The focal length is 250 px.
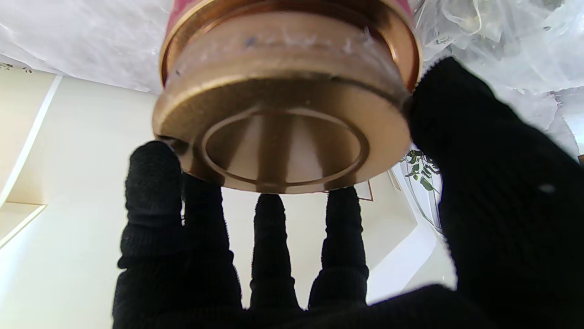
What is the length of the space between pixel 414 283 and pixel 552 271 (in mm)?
424

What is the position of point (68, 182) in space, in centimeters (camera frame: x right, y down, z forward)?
(-26.9, 1.9, 31.0)

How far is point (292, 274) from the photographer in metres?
0.34

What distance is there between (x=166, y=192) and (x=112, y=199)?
30.6 centimetres

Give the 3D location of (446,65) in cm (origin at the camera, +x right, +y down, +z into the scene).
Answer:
(4.6, -2.8, 6.9)

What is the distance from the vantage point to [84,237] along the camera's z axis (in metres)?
0.29

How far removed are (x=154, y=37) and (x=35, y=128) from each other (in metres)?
0.21

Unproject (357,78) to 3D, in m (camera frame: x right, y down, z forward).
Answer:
(0.019, -0.022, 0.062)

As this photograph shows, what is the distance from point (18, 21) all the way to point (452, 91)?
0.41 m

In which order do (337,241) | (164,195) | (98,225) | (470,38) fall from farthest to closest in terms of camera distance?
(98,225) → (470,38) → (337,241) → (164,195)

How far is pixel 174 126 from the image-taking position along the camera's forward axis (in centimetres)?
8.0

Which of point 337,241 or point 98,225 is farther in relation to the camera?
point 98,225

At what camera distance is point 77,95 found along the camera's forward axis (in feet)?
1.17

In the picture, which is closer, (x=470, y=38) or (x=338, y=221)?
(x=338, y=221)

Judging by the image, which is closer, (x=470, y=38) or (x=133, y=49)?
(x=470, y=38)

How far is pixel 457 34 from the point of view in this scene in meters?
0.24

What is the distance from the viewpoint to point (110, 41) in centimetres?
29.4

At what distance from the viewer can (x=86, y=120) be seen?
0.35 metres

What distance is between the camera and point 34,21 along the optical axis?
26.7 centimetres

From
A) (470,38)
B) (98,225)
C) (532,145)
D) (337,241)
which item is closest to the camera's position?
(532,145)

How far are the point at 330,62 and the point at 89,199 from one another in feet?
1.18

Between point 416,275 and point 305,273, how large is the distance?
0.626 feet

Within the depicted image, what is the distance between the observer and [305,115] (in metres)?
0.07
